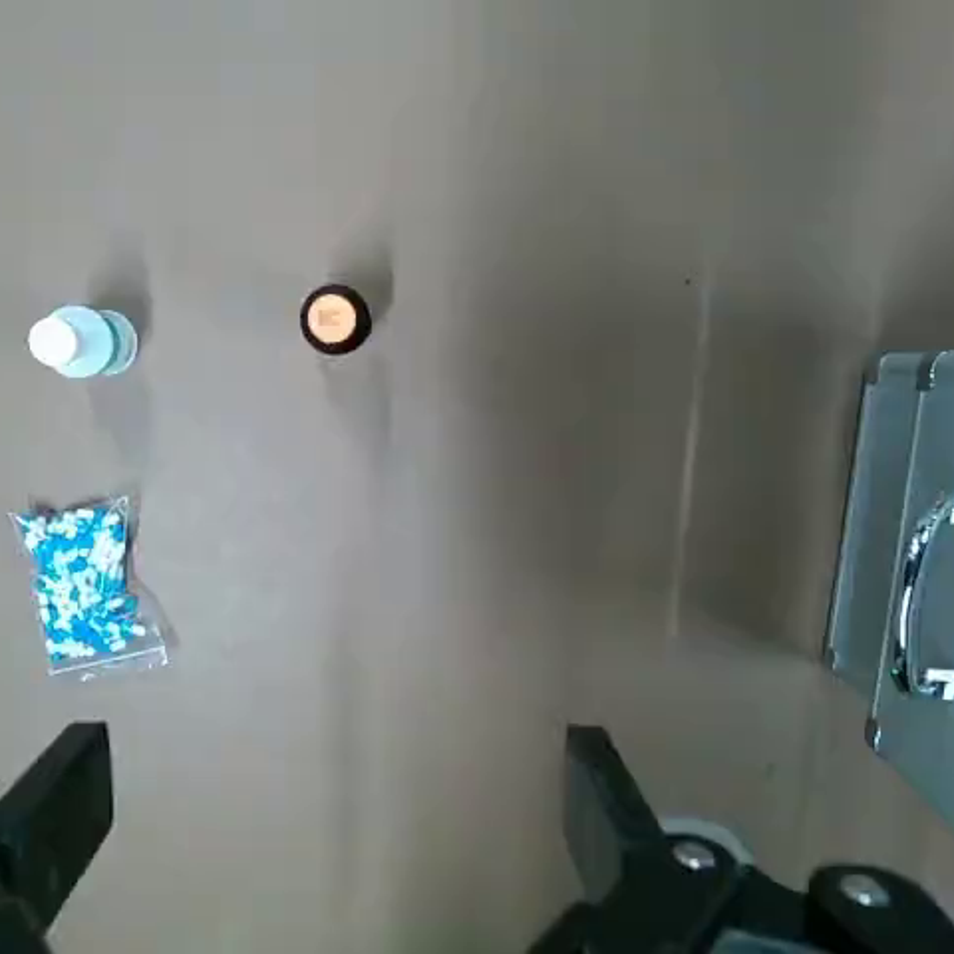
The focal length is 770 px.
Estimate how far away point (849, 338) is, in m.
0.56
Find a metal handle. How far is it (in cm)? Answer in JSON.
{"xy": [939, 684], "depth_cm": 40.2}
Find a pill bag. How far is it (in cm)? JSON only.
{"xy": [98, 627], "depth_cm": 58.6}
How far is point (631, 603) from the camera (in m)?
0.59
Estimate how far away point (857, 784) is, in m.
0.62
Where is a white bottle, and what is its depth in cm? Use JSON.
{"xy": [82, 342], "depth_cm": 47.2}
